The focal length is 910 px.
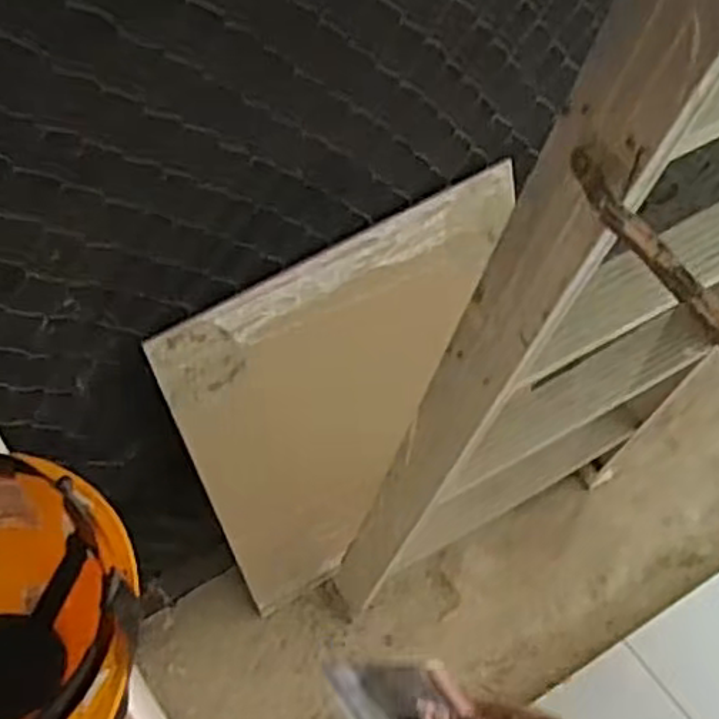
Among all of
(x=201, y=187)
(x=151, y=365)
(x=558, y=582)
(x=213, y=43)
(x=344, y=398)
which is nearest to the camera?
(x=213, y=43)

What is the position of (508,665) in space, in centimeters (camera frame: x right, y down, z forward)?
(25.3, 52.3, 151.7)

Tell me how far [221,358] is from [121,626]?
2.450 feet

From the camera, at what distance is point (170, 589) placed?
1.467m

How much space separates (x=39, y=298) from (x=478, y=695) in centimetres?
98.3

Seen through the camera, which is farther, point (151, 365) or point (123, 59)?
point (151, 365)

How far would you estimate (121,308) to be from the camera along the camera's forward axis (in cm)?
113.9

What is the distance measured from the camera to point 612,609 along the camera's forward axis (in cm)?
157.0

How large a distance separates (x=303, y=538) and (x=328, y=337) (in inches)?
14.14

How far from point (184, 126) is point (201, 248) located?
19.5 cm

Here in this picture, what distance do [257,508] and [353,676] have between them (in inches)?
37.16

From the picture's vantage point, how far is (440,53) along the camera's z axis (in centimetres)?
110.7

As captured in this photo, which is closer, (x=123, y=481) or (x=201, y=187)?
(x=201, y=187)

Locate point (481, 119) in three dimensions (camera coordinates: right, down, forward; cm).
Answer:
(15.6, -30.6, 124.1)

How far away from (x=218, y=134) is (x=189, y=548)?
67.9 centimetres

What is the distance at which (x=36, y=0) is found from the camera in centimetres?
80.4

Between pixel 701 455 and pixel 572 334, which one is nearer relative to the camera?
pixel 572 334

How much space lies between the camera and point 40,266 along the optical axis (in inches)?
39.05

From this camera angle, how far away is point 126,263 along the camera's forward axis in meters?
1.098

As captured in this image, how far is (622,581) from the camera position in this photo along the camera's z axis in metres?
1.590

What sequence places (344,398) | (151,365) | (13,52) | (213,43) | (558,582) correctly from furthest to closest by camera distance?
(558,582) > (344,398) > (151,365) > (213,43) > (13,52)

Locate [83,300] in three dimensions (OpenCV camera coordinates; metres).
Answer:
(-0.331, -0.068, 1.091)

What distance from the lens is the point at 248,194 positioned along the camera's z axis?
1.122 meters
